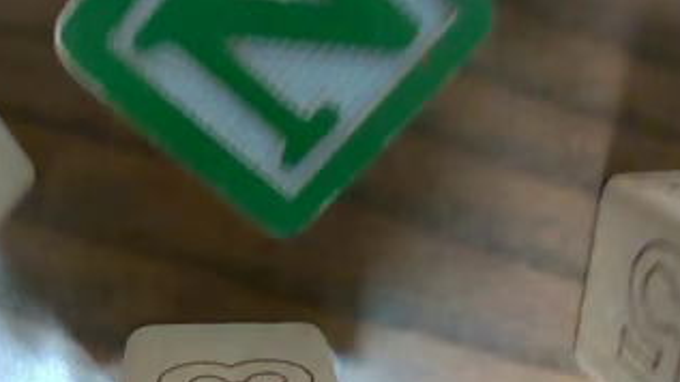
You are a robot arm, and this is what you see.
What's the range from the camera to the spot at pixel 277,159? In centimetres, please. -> 6.5 centimetres
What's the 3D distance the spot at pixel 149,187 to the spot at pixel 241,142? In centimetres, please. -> 3.6 centimetres
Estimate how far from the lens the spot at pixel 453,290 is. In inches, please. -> 4.3 inches
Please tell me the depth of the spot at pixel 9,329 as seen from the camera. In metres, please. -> 0.097 metres
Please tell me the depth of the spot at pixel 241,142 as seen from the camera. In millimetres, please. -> 64 millimetres
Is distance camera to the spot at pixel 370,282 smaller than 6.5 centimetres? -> No
